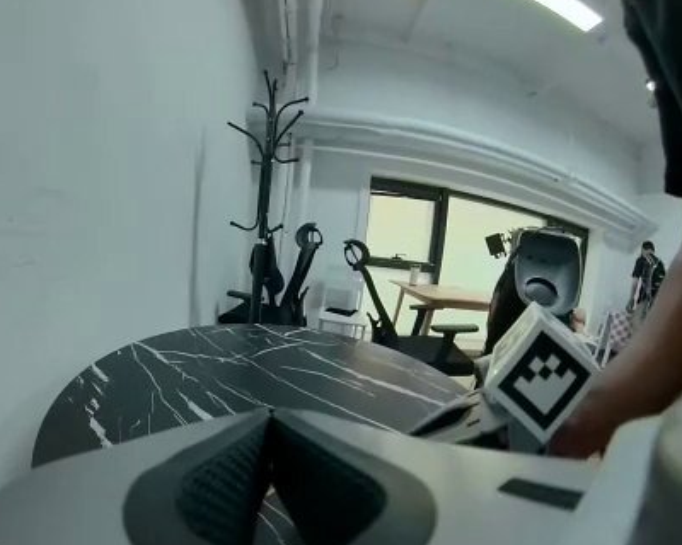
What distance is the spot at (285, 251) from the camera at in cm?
229.9

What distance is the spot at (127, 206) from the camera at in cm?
54.7

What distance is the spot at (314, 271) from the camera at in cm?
250.2

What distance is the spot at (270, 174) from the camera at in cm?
108.0

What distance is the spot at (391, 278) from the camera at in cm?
289.5

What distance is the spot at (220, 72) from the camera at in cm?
110.0

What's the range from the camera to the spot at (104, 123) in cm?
40.1

